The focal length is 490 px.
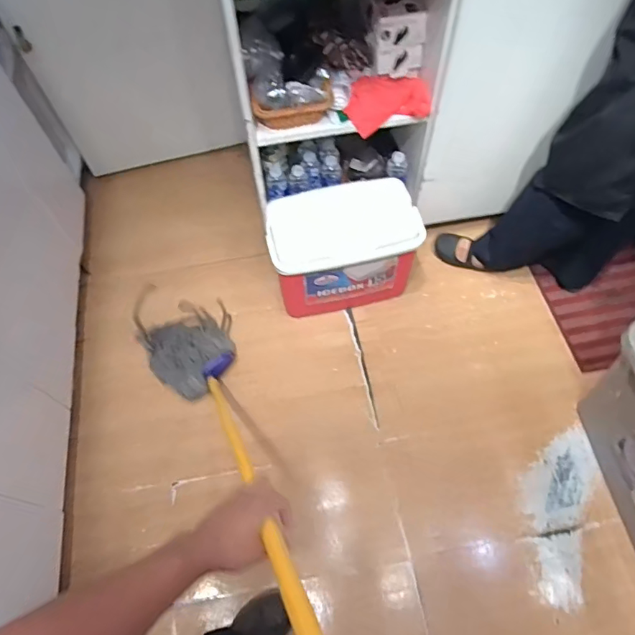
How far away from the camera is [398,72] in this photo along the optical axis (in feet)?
4.056

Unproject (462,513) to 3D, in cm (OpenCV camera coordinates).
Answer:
(36.6, 49.6, 125.0)

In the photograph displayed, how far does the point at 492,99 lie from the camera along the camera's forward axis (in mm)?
1312

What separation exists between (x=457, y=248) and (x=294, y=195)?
55.0 centimetres

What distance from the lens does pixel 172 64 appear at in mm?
1620

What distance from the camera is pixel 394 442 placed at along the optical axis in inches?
51.96

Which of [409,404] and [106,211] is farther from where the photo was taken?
[106,211]

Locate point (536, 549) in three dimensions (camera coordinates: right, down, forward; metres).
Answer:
(0.525, 0.556, 1.188)

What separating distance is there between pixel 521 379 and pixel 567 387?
0.397 feet

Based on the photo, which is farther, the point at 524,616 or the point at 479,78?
the point at 479,78

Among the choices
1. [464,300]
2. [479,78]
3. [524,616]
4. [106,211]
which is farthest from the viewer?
[106,211]

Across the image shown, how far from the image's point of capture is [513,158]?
1.394 meters

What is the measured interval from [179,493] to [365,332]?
67.6 cm

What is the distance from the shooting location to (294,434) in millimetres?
1377

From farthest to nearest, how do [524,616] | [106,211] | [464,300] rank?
[106,211] > [464,300] > [524,616]

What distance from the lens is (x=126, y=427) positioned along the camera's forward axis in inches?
53.68

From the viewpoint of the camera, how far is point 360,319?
1495 millimetres

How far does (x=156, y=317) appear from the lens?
1501mm

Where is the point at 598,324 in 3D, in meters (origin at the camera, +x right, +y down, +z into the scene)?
(0.829, 0.020, 1.462)

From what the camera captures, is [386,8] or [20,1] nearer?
[386,8]

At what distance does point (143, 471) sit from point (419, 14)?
1.318m

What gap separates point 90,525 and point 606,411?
1.318 meters

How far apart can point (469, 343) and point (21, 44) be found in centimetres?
152.8
